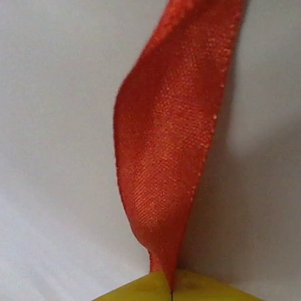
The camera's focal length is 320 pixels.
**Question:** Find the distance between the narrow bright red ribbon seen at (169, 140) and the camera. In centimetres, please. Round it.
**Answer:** 7cm or so.

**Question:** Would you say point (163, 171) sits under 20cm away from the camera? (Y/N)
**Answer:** Y

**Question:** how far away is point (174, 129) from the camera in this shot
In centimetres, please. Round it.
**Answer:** 7cm, roughly.

